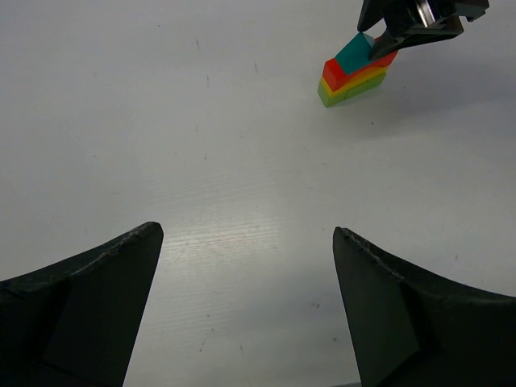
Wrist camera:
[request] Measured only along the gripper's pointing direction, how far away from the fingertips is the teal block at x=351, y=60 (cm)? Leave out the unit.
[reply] 23.2
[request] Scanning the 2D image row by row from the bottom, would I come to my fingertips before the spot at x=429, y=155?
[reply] yes
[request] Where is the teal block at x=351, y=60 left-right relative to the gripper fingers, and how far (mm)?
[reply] 100 to the right
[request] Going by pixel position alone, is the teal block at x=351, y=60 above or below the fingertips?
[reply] above
